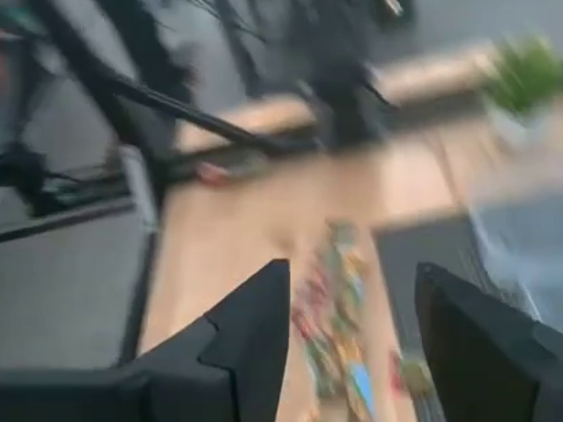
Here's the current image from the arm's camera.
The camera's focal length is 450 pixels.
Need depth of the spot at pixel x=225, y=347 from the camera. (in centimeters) 6 cm
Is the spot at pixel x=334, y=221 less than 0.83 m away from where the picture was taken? yep
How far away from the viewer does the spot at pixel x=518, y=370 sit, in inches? 2 in
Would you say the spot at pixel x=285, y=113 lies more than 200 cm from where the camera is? nope
